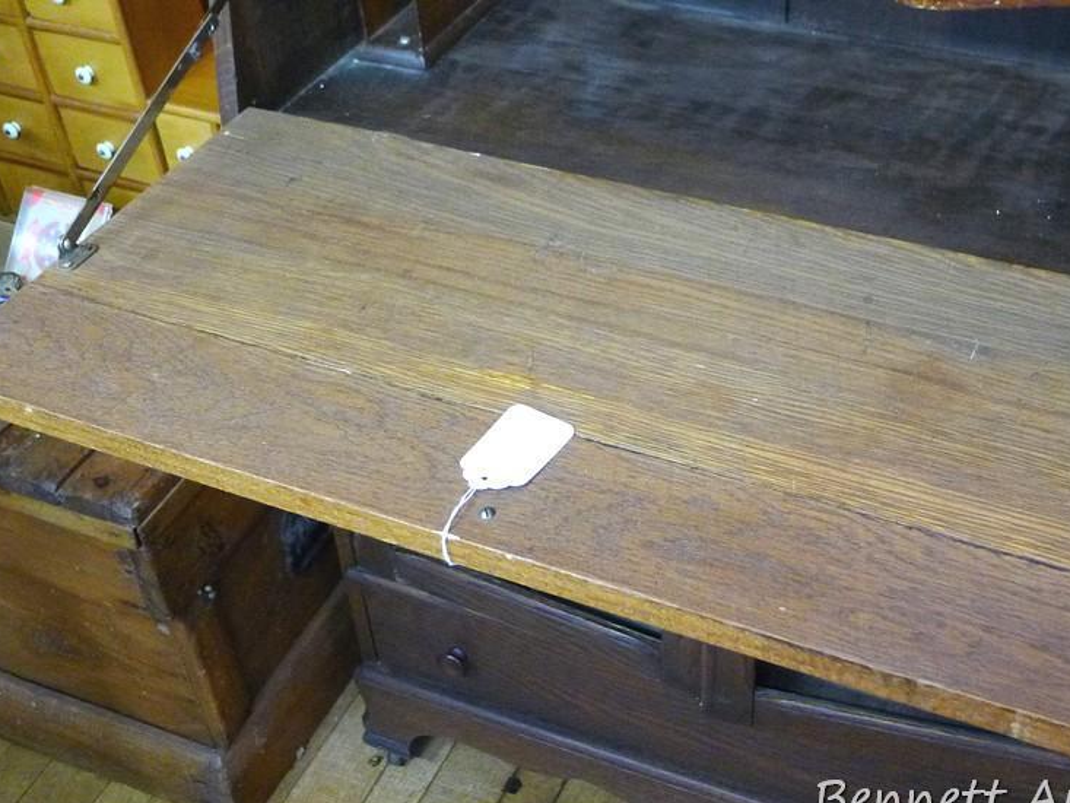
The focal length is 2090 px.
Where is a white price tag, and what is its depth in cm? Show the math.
Location: (507, 459)
Edges: (441, 558), (549, 416)
Size in the image = √((549 - 441)² + (558 - 416)²) = 178 px
True size ≈ 9.7 cm
Distance = focal length × true size / size in the image = 2090 × 9.7 / 178 = 113.9 cm
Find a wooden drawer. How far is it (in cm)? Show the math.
Location: (89, 70)
Edges: (32, 34), (145, 97)
Size in the image = √((145 - 32)² + (97 - 34)²) = 129 px
True size ≈ 11.6 cm
Distance = focal length × true size / size in the image = 2090 × 11.6 / 129 = 187.9 cm
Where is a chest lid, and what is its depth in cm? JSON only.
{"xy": [702, 425], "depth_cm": 116.2}
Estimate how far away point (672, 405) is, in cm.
117.3
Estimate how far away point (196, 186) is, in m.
1.325
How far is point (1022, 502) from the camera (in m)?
1.123
